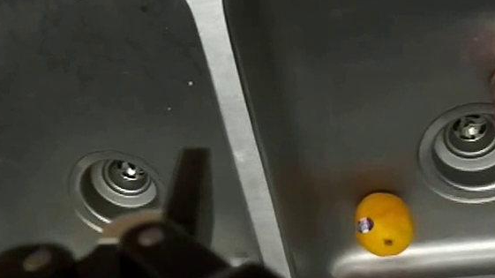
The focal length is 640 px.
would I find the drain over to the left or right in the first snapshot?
right
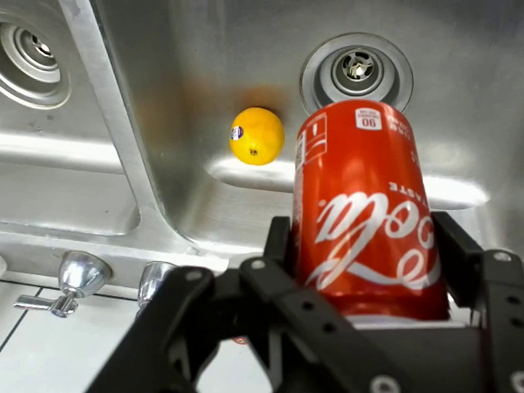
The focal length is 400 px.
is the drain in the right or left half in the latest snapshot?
right
